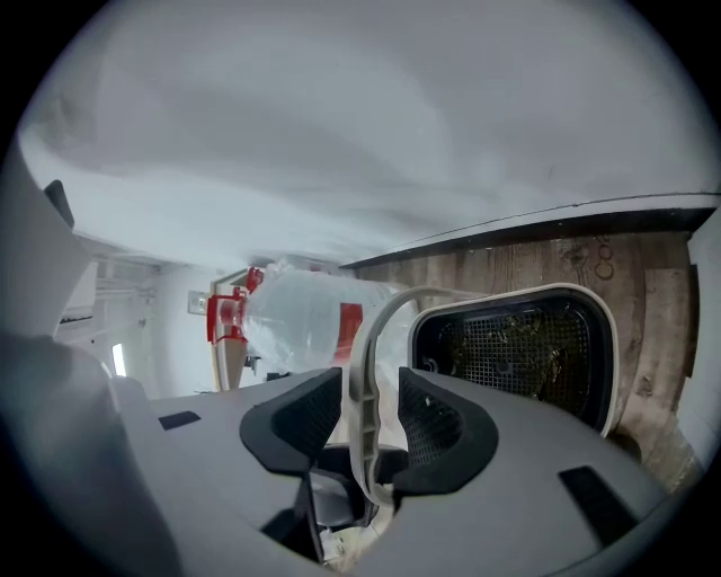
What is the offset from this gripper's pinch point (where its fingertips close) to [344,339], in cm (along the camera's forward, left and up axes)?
(25.3, 3.7, -6.5)

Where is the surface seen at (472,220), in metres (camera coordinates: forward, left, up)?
(0.256, -0.188, 0.114)

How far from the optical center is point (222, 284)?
664mm

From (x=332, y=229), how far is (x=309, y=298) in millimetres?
180

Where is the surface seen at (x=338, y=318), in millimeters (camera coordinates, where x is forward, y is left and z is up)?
(358, 55, -70)

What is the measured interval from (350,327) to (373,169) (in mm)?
298

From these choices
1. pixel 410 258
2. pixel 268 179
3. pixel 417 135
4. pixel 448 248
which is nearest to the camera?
pixel 417 135

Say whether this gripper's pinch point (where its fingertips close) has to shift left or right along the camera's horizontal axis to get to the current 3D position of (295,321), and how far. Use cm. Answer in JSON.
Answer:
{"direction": "left", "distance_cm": 13.0}

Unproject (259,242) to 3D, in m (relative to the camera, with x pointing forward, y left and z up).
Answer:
(0.544, 0.374, 0.153)

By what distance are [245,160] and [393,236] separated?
1.071ft

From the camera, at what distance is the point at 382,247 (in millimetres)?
485

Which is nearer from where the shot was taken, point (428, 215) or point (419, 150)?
point (419, 150)

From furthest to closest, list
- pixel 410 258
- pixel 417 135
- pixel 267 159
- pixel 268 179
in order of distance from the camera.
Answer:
pixel 410 258 > pixel 268 179 > pixel 267 159 > pixel 417 135

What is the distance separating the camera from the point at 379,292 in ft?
1.402

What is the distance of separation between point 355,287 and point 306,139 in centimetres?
30.5

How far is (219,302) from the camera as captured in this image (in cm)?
28.7

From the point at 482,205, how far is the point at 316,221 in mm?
330

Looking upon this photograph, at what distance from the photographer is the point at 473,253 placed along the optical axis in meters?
0.344

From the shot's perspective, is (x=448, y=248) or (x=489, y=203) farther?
(x=448, y=248)

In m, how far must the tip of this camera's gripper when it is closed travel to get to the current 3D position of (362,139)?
0.205

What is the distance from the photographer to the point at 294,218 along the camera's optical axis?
35.6 cm

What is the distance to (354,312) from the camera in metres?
0.373

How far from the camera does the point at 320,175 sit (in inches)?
8.13

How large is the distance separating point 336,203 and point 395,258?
298 millimetres

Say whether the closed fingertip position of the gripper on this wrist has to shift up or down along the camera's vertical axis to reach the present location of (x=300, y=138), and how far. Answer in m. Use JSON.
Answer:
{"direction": "up", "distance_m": 0.211}

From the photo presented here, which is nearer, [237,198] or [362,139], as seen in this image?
[362,139]

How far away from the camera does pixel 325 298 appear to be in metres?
0.358
